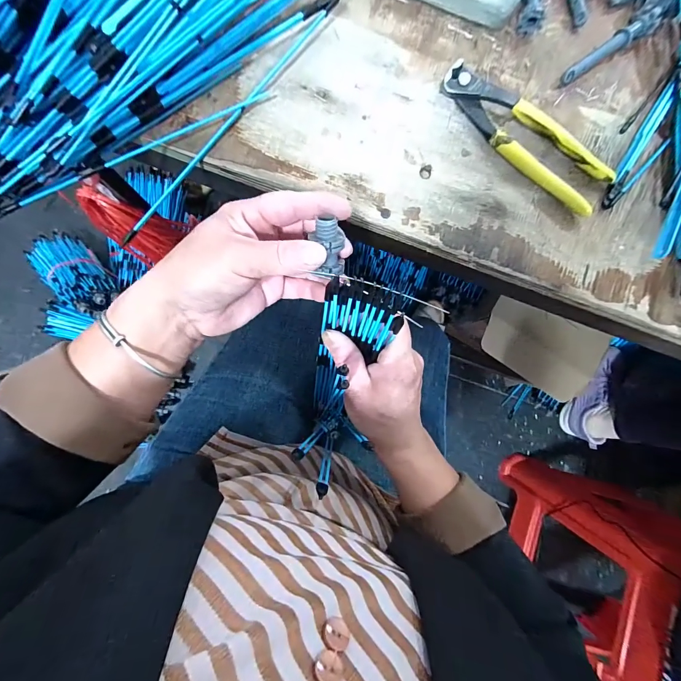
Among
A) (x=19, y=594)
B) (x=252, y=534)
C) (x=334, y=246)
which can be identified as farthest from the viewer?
(x=334, y=246)

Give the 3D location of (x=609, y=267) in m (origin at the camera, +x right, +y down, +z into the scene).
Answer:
(0.231, -0.063, 0.298)

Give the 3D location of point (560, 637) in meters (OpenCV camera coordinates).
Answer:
(0.147, 0.199, 0.232)

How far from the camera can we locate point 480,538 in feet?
0.851

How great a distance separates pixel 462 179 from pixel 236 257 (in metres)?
0.211

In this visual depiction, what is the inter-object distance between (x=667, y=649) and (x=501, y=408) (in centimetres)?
60.5

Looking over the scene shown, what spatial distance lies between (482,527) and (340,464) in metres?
0.148

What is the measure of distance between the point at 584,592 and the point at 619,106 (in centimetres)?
129.7

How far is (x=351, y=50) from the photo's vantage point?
0.295 meters

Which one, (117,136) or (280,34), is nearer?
(117,136)

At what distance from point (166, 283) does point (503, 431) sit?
1.125 meters

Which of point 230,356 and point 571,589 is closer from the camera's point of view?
point 230,356

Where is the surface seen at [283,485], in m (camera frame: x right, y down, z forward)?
(-0.049, 0.123, 0.294)

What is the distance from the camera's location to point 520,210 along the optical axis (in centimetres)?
29.6

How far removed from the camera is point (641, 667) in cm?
59.0

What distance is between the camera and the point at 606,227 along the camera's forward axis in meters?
0.305

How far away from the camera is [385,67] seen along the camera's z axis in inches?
11.66

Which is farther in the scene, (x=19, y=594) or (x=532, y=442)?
(x=532, y=442)

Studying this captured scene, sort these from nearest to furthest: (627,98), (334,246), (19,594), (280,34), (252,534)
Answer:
1. (19,594)
2. (252,534)
3. (334,246)
4. (280,34)
5. (627,98)

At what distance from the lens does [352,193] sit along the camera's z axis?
28.4cm

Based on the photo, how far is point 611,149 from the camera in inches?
12.29

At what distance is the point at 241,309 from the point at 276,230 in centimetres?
6.0

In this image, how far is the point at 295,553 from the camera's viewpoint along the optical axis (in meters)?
0.183
